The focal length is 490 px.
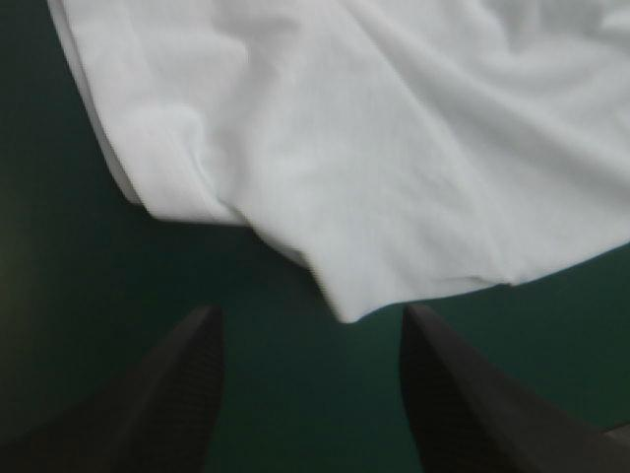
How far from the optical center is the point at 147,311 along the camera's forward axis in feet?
0.66

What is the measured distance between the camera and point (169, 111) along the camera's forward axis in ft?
0.67

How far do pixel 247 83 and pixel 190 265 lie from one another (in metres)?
0.08

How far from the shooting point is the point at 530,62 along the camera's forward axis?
0.24m

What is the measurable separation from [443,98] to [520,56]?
46 millimetres

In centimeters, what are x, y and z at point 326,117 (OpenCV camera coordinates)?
(0.7, -4.3, 22.0)

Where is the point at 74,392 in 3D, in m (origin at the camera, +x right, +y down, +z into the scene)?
(-0.095, 0.073, 0.198)

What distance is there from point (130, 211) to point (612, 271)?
0.24 meters

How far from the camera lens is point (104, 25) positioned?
7.71 inches

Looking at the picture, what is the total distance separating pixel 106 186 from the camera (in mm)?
196

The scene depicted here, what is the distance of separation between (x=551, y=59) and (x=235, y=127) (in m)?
0.16

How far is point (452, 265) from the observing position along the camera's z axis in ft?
0.76

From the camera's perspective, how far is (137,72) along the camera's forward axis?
0.655 feet

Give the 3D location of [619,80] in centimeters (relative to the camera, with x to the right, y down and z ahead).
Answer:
(15.8, -6.8, 25.2)

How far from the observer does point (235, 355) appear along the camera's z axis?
0.21 m

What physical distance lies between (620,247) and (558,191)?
4.8 cm

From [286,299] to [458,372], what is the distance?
0.14 metres

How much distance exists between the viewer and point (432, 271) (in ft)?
0.76
